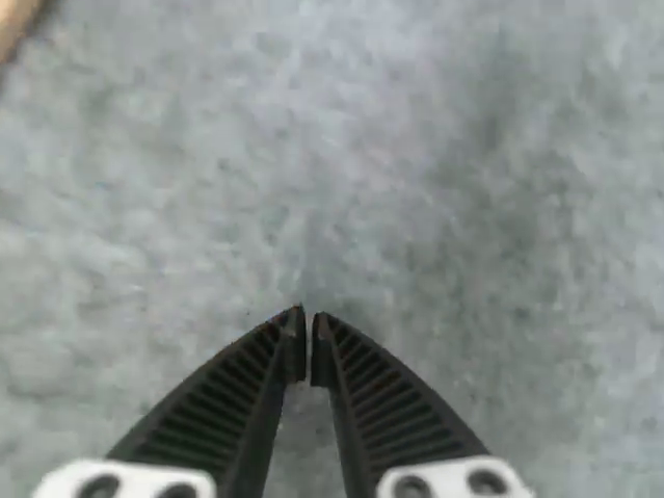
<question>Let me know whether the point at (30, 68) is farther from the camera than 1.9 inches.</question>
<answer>Yes.</answer>
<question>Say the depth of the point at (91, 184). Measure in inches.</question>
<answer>About 4.6 inches.</answer>
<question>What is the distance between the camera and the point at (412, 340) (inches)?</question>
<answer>About 5.2 inches.</answer>
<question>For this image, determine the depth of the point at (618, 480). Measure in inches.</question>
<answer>About 5.8 inches.</answer>
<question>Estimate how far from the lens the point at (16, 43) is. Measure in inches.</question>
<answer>About 4.4 inches.</answer>
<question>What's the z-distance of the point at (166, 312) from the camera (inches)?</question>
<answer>About 4.7 inches.</answer>
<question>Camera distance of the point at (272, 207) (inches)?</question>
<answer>About 4.9 inches.</answer>
